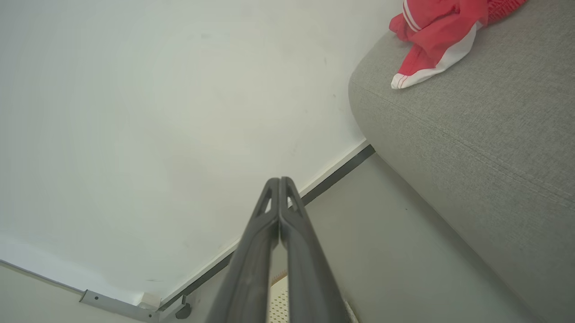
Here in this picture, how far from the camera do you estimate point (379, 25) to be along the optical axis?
459mm

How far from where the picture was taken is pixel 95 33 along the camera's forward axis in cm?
37.7

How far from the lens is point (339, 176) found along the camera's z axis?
2.174 ft

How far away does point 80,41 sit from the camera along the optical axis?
1.239 ft
